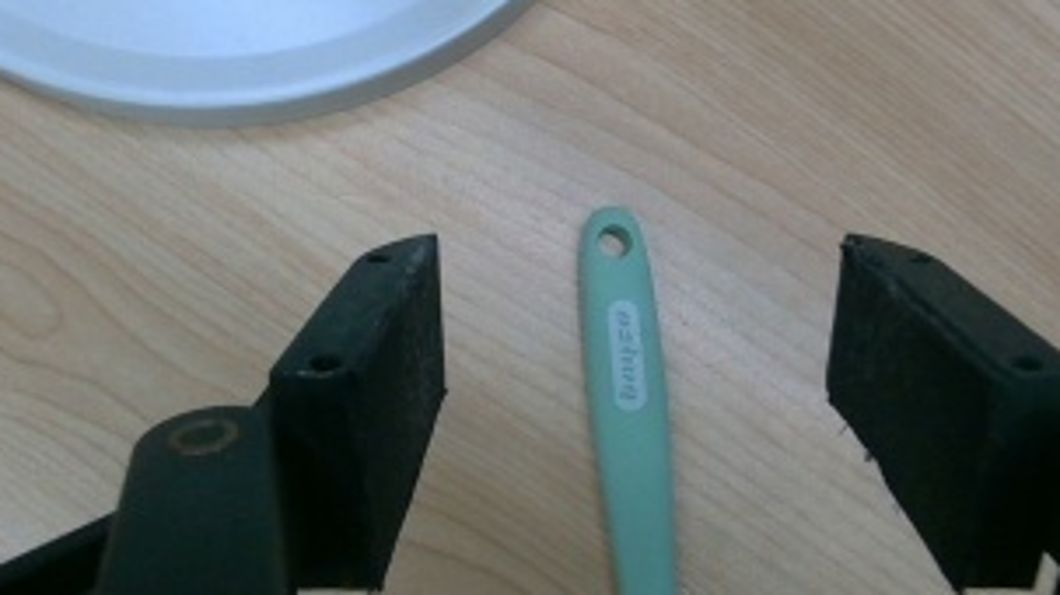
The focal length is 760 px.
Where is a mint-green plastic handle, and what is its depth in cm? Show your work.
Location: (624, 393)
Opposite edges: (596, 438), (669, 431)
Span in pixels = √((669 − 596)² + (438 − 431)²) = 73 px
Actual span ≈ 1.6 cm
Depth = focal length × actual span ÷ span in pixels = 760 × 1.6 ÷ 73 = 16.7 cm
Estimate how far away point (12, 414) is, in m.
0.164
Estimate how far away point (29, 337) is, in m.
0.167
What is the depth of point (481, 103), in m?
0.185
